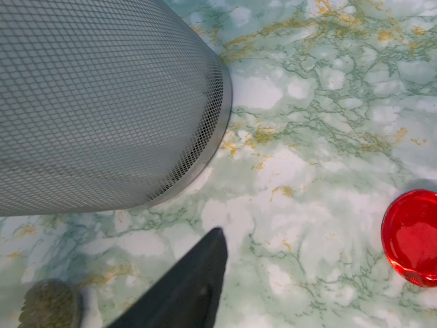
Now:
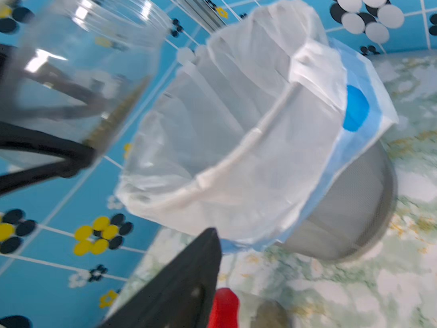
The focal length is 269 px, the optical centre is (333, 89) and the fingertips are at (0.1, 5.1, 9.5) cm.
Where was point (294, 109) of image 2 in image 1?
out of view
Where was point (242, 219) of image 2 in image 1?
out of view
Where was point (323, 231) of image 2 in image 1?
[85, 177]
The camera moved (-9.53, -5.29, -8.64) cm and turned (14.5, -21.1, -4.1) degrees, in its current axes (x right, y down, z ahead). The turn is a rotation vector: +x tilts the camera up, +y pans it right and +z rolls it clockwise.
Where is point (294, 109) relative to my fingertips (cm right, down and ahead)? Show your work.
Match in image 1: out of view, so can't triangulate
Estimated depth ≈ 20.3 cm
Right of the camera = (x - centre x) * depth / focal length = (294 - 333) * 20.3 / 269 = -2.9 cm
Down from the camera = (y - centre y) * depth / focal length = (109 - 89) * 20.3 / 269 = 1.5 cm
Offset = (right, down, depth) - fingertips = (-2.9, 1.5, 20.3) - (0.1, 5.1, 9.5) = (-3.0, -3.6, 10.8) cm
Would closing now pinch that exact spot? no
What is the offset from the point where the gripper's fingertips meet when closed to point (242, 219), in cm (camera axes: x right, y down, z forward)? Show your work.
Match in image 1: out of view, so can't triangulate
Estimated depth ≈ 22.2 cm
Right of the camera ≈ -7.6 cm
Down from the camera ≈ 10.0 cm
Offset = (right, down, depth) - fingertips = (-7.6, 10.0, 22.2) - (0.1, 5.1, 9.5) = (-7.7, 4.9, 12.7) cm
Would closing now pinch that exact spot? no
